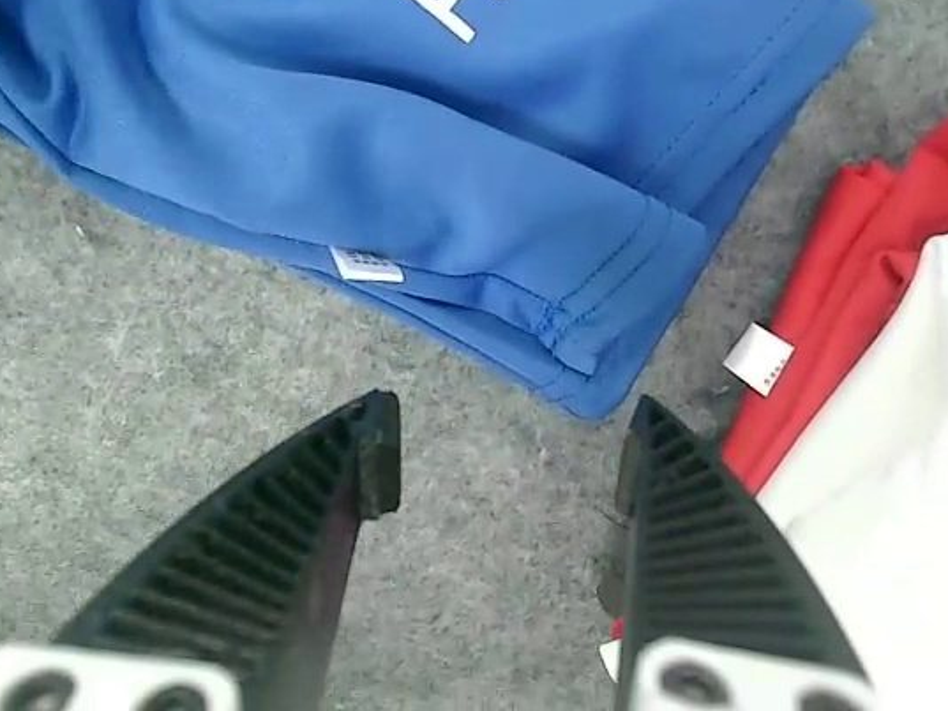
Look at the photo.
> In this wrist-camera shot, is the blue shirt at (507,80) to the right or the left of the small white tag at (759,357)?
left
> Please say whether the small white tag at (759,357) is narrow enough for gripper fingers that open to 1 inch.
Yes
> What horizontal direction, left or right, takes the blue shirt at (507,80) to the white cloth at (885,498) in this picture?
right
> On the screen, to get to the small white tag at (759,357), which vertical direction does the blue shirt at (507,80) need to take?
down
